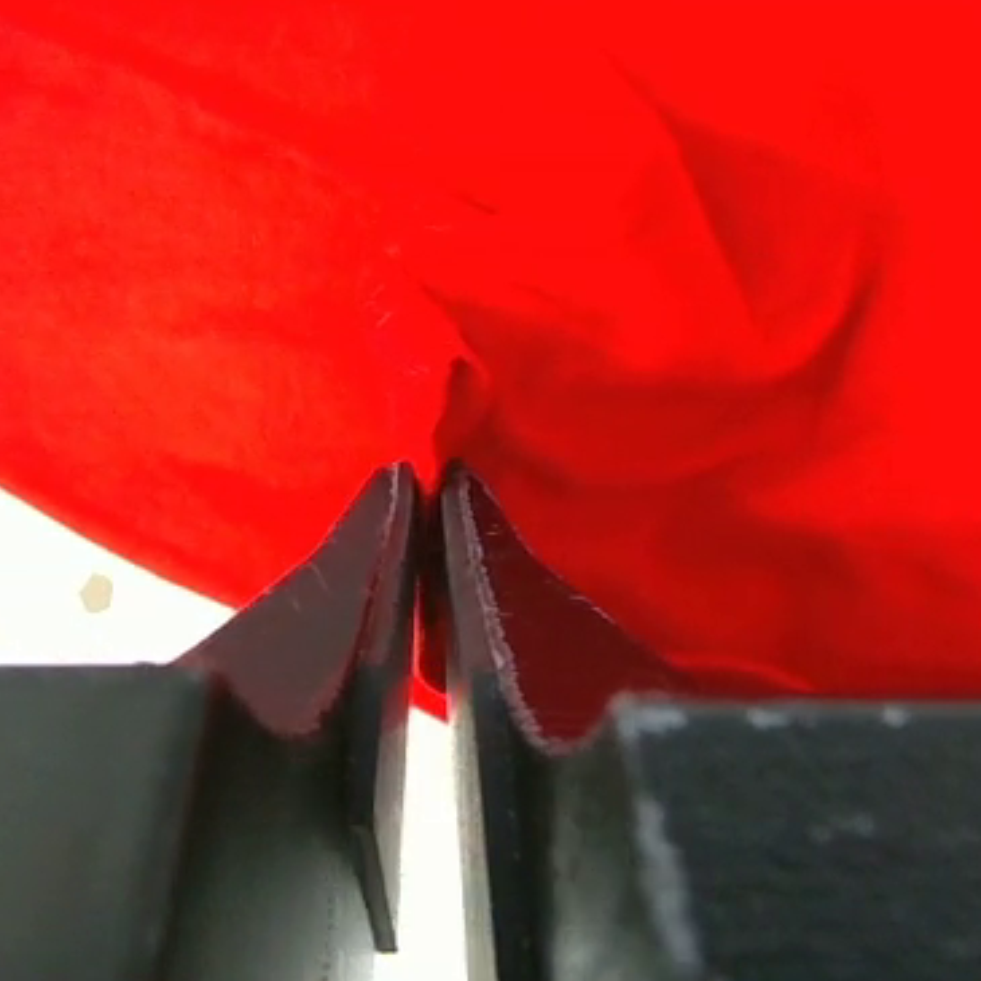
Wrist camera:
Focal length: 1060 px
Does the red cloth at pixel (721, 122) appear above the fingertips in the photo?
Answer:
yes
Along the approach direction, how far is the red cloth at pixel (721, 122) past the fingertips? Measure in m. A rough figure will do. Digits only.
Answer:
0.06
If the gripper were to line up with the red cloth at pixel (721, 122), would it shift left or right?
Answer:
right
